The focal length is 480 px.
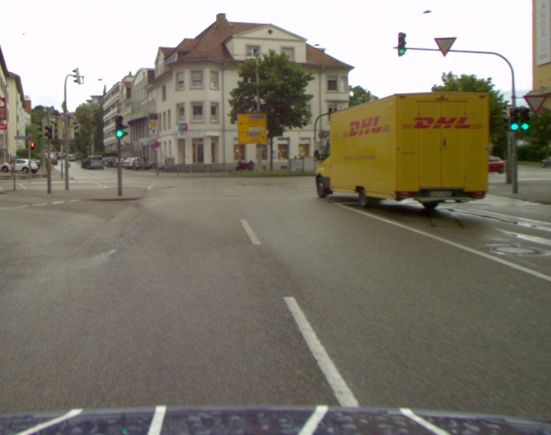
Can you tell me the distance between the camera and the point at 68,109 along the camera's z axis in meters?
19.2

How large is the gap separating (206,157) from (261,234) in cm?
3842

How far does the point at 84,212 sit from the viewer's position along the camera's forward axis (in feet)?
42.9

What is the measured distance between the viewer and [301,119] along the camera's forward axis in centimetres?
4402

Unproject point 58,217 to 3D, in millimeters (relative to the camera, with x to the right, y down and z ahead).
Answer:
(-5953, 59, 12140)

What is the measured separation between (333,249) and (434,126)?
186 inches

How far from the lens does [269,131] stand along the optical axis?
148 feet

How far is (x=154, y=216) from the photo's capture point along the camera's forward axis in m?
12.6

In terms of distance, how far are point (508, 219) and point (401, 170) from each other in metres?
2.78

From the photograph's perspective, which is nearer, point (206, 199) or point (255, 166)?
point (206, 199)

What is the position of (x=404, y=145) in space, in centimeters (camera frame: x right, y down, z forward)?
(267, -162, 1140)

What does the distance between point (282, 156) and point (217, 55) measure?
12.8 meters

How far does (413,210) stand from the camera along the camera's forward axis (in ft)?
45.8

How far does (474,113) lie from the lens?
1159cm

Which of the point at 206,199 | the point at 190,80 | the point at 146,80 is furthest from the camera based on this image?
the point at 146,80

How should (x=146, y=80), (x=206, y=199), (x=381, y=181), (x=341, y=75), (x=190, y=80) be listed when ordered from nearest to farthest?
(x=381, y=181)
(x=206, y=199)
(x=190, y=80)
(x=341, y=75)
(x=146, y=80)

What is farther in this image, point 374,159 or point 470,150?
point 374,159

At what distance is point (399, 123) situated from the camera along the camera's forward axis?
11562mm

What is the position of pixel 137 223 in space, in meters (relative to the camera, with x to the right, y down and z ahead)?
(-3.40, 0.17, 11.16)

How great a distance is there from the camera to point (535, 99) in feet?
64.1

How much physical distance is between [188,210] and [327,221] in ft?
13.8

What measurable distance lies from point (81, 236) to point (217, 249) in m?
3.24
